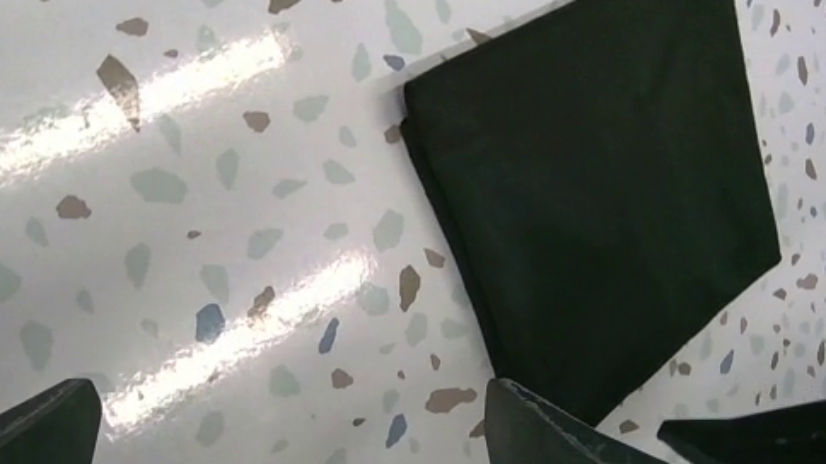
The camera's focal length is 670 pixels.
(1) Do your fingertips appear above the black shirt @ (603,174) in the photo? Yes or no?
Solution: No.
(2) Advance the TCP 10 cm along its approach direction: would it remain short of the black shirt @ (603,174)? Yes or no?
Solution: Yes.
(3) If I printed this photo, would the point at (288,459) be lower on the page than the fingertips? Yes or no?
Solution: Yes.
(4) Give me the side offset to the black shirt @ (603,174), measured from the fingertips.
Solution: Right: 15.5 cm.
